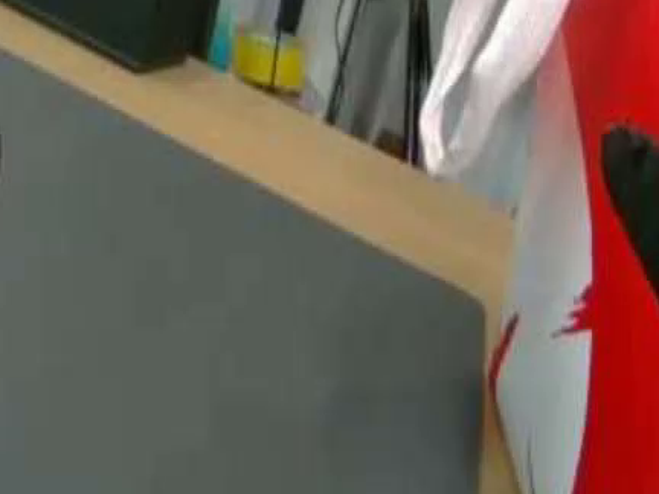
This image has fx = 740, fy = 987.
Of the point at (356,449) and the point at (96,109), the one with the larger depth is the point at (96,109).
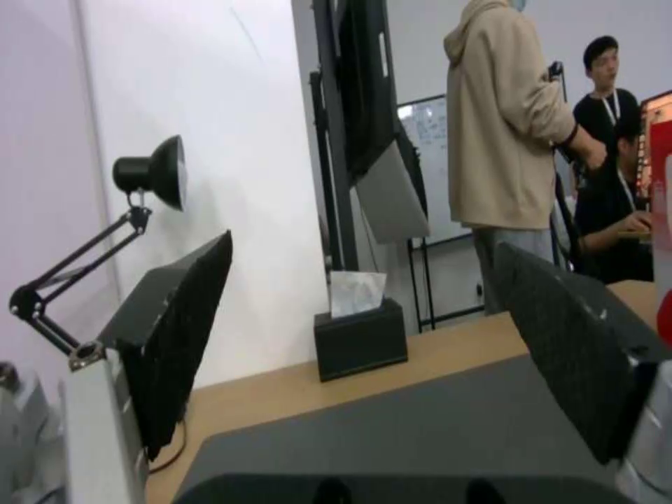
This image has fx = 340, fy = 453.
Of the point at (497,87) and the point at (273,31), the one with the larger depth is the point at (497,87).
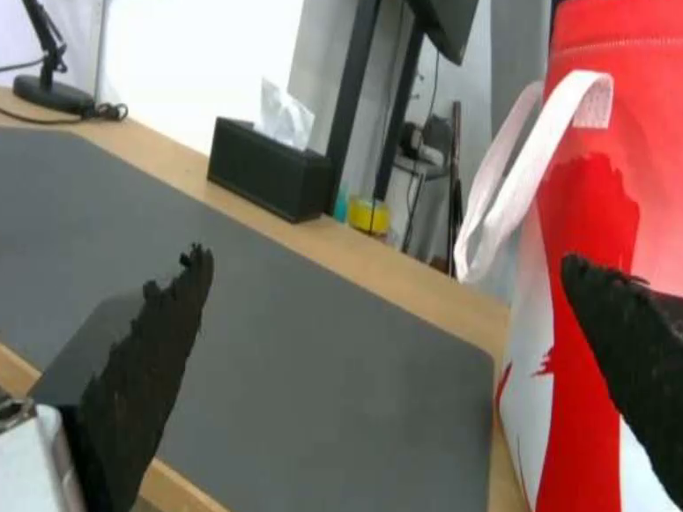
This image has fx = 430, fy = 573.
Of the point at (404,50) and the point at (671,476), the one with the larger depth is the point at (404,50).
